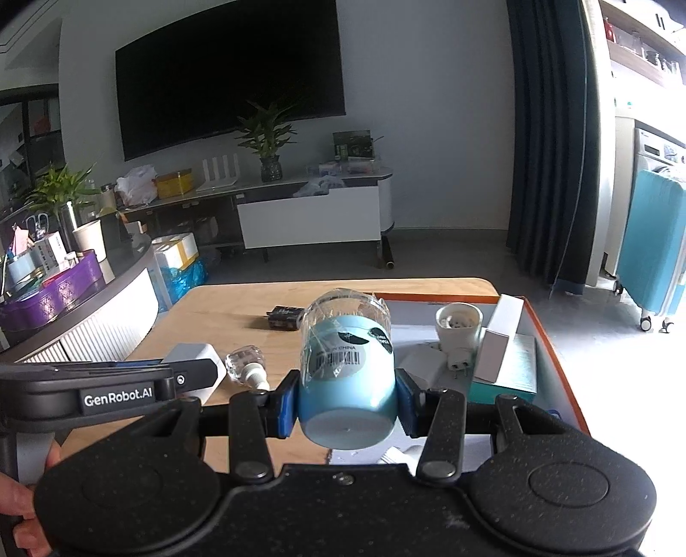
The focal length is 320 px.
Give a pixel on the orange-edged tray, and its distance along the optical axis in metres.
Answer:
[551, 369], 0.277 metres

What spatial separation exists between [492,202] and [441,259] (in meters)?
0.464

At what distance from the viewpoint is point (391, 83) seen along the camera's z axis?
4.240 feet

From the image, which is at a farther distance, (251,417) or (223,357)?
(223,357)

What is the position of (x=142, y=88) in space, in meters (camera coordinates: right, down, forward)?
(-1.158, -1.220, 1.248)

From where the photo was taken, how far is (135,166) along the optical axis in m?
1.538

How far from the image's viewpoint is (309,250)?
1692 millimetres

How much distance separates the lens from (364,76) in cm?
128.7

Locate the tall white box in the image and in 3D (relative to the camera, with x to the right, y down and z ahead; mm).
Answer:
(500, 343), at (136, 37, 258)

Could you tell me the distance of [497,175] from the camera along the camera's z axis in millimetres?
1456

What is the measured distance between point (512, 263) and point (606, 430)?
982 mm

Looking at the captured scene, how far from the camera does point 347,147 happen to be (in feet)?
4.715

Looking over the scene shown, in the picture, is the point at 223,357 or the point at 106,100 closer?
the point at 223,357

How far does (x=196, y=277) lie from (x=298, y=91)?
3.352 ft

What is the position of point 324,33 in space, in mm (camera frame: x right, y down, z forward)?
(-99, -1302, 1146)

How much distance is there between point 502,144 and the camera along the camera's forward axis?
53.45 inches

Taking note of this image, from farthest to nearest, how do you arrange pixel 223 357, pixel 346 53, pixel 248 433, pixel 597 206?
1. pixel 346 53
2. pixel 597 206
3. pixel 223 357
4. pixel 248 433

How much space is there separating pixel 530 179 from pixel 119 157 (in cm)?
230.4

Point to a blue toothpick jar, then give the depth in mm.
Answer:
(346,364), 114 mm

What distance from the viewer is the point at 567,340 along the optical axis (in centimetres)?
90.6
